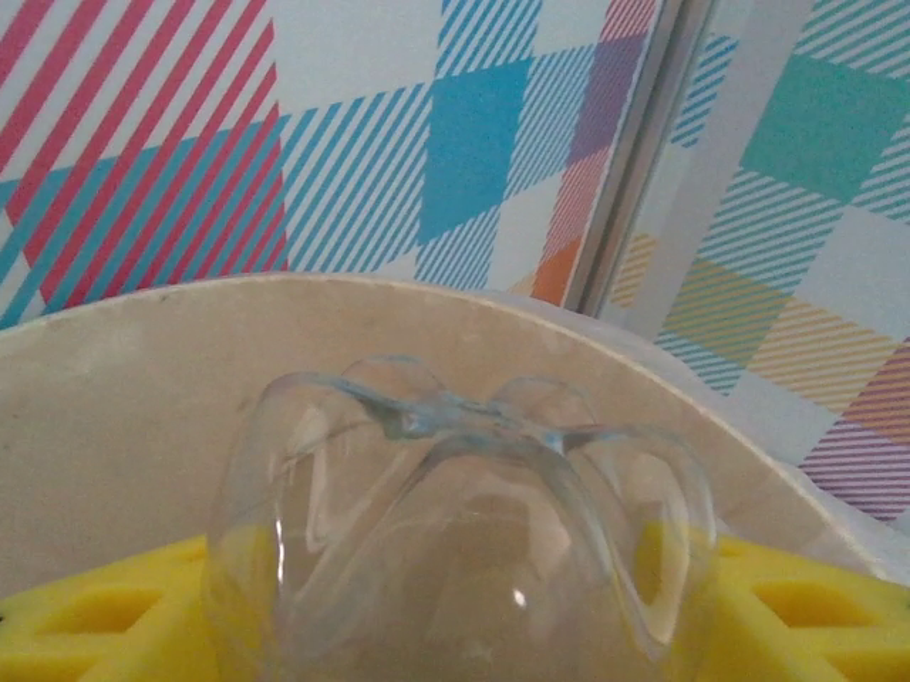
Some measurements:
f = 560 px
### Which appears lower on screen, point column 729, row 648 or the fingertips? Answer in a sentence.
In the image, point column 729, row 648 appears lower than the fingertips.

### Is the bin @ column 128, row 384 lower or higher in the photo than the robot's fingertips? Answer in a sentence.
The bin @ column 128, row 384 is higher in the photo.

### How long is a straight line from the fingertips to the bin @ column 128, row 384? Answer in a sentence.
The gap from the gripper tips to the bin @ column 128, row 384 is around 12.6 cm.

